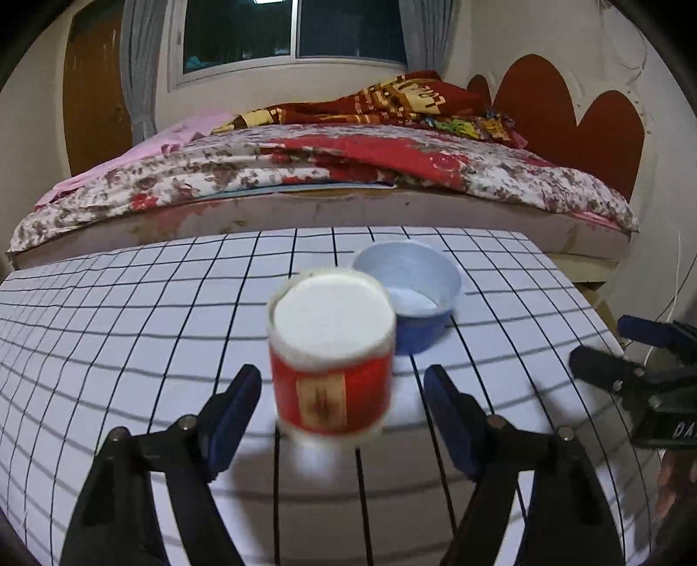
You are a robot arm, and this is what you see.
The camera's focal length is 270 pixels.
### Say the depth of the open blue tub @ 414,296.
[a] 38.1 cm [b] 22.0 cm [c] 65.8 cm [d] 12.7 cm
[b] 22.0 cm

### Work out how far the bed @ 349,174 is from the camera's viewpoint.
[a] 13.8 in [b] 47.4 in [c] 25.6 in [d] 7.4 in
[a] 13.8 in

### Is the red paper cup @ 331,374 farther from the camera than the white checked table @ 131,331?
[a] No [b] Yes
[a] No

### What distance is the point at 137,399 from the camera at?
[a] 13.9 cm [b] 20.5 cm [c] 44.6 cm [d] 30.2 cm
[a] 13.9 cm

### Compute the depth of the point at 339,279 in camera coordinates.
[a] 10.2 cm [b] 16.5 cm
[a] 10.2 cm

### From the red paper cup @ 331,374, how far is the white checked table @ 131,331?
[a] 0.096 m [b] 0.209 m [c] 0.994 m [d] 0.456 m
[b] 0.209 m

